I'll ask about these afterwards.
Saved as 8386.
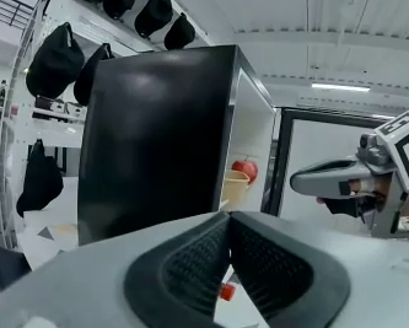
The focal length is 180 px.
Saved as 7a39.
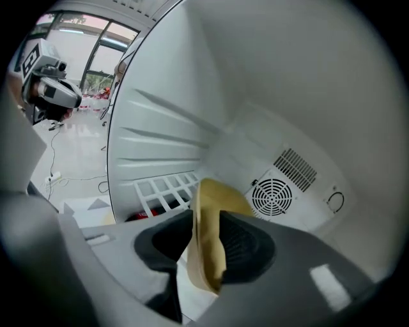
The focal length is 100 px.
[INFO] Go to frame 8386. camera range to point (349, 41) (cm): 178.3
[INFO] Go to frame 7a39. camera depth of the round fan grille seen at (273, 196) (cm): 16.7
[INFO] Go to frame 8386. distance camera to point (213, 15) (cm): 210.9
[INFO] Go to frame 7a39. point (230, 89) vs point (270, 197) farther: point (270, 197)
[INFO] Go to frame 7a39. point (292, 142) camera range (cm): 14.7
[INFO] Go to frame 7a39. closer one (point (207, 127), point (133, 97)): point (133, 97)
